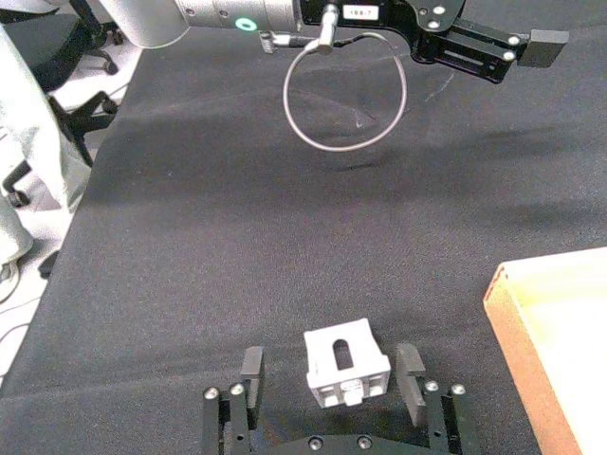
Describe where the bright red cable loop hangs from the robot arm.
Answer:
The cable loop is grey rather than bright red, and it hangs below the arm at the top of the photo.
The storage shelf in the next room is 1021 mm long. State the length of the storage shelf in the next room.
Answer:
1021 mm
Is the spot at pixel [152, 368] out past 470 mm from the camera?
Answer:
nope
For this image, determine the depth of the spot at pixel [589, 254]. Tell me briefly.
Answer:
I'd estimate 176 mm.
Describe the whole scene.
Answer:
A black gripper at the bottom edge has its two fingers on either side of a white plastic part on a dark cloth-like surface. Another robot arm with a looped cable reaches in across the top, and part of an open box is at the lower right. A light floor and the wheeled bases of chairs can be seen at the left.
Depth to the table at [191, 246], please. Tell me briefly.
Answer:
Approximately 261 mm.
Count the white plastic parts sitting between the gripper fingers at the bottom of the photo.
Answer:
There is one white plastic part between the gripper fingers.
